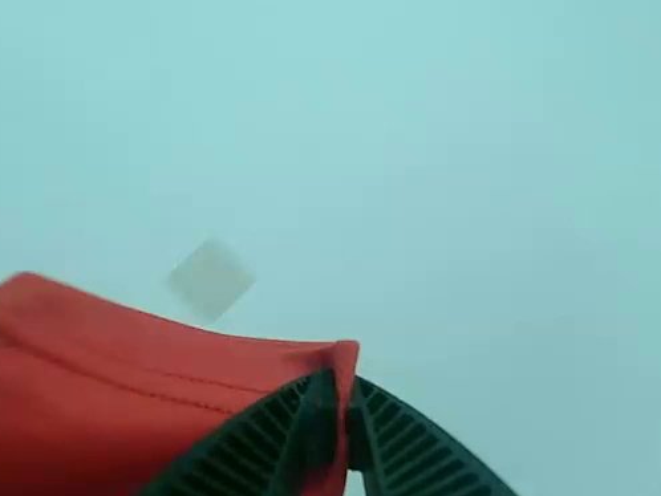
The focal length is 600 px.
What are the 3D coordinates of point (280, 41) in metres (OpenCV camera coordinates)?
(-0.024, -0.099, 0.296)

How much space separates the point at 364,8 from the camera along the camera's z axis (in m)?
0.306

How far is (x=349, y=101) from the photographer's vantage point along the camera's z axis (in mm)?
301

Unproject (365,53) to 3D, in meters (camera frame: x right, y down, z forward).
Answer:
(0.018, -0.097, 0.304)

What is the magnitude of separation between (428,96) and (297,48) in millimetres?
70

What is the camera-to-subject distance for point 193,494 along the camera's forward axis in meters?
0.089

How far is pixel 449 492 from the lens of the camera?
8.9 centimetres

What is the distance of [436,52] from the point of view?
1.026ft

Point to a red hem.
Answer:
[110,418]

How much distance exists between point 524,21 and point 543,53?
0.020 meters

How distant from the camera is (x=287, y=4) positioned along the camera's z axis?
297 mm

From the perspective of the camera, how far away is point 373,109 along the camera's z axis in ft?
0.996

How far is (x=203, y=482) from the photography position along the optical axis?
0.092m
